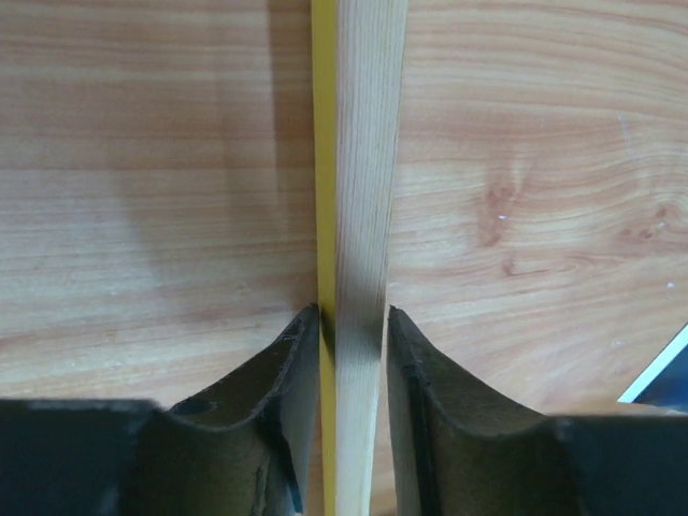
**Depth to point (240, 34), please. Roughly is fine. Reply in plain English.**
It's about 4 in away.

**How distant is point (447, 439) from point (160, 91)? Roughly is fine. Reply in plain English.**
Roughly 4 in.

**camera to point (160, 91) distance pls
Roughly is fine. Reply in plain English.**
It's 4 in away.

**Please tell me the depth of point (334, 341) as seen from the camera. Roughly is fine. Reply in plain English.**
6 in.

**camera to point (629, 315) longer than camera to point (122, 161)? (yes/no)**
Yes

